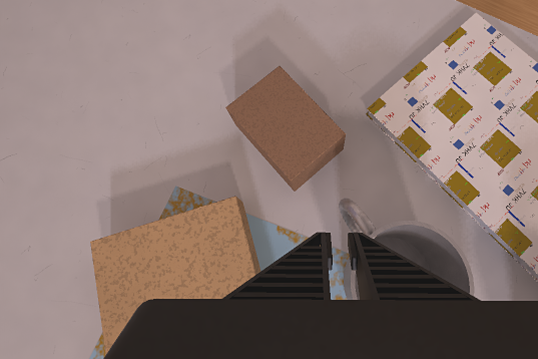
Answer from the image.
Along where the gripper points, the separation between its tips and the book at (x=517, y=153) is 23 centimetres.
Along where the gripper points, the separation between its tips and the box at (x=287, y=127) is 21 centimetres.
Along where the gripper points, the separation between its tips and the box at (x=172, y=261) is 16 centimetres.
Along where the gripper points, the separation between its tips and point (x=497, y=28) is 32 centimetres.
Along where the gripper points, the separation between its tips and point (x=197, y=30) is 33 centimetres.
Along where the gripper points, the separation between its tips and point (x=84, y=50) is 32 centimetres.
